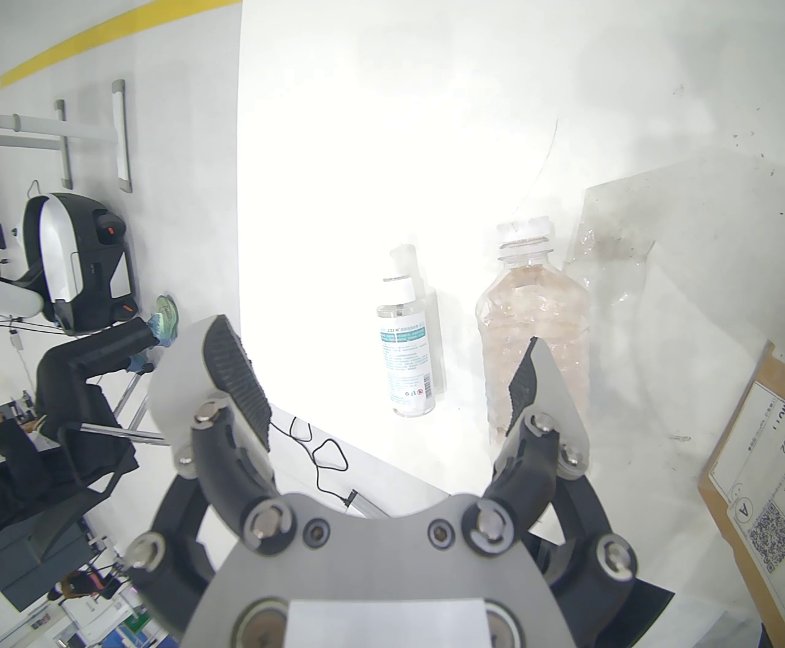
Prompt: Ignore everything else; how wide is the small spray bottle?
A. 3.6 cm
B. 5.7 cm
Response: A.

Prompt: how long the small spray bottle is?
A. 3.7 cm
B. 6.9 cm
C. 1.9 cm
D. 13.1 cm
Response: D.

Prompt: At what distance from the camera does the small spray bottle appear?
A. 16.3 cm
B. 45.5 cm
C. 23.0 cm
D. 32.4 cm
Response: C.

